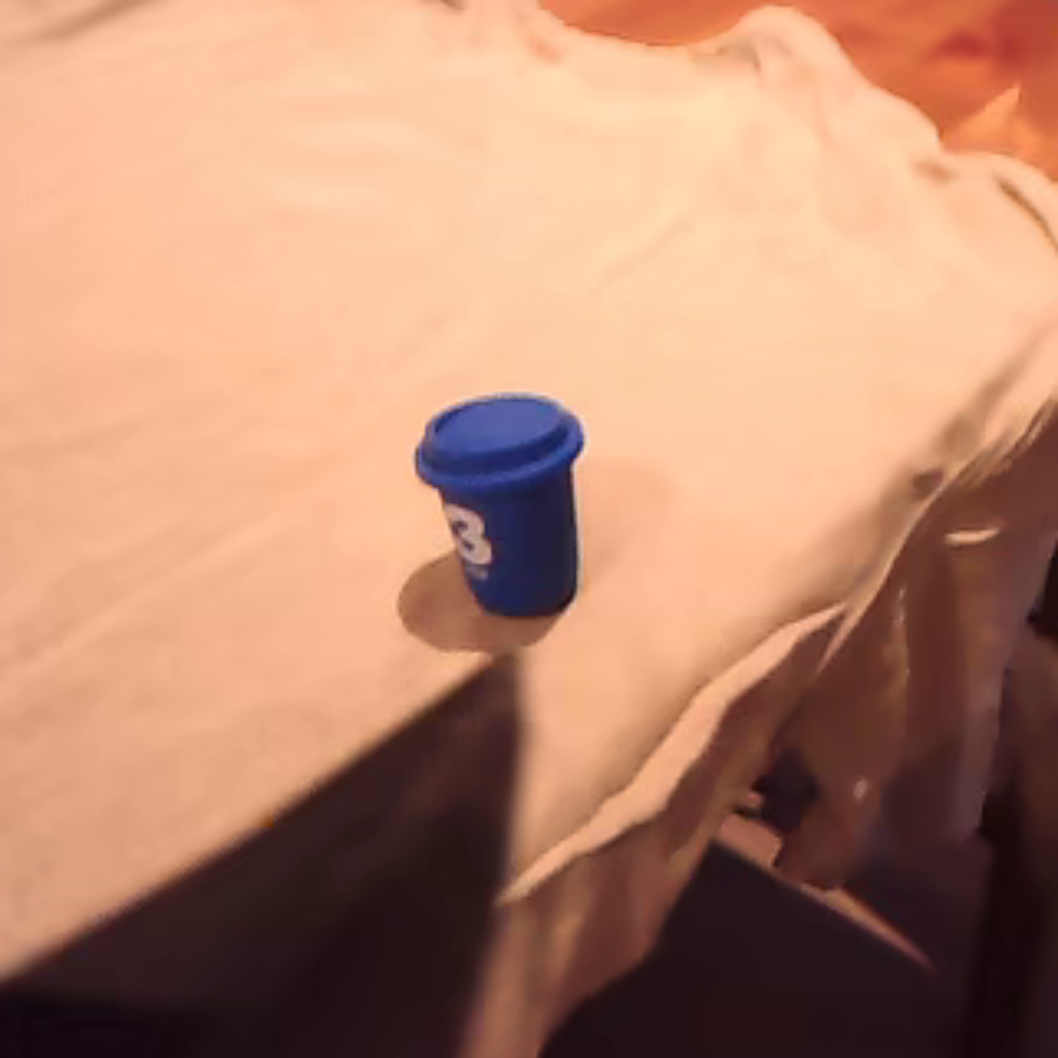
How wide is the capsule, so I know how far to open the claw, in millimeters? Answer: Approximately 28 mm.
Along its longest axis, how long is the capsule, in millimeters? Answer: Approximately 48 mm.
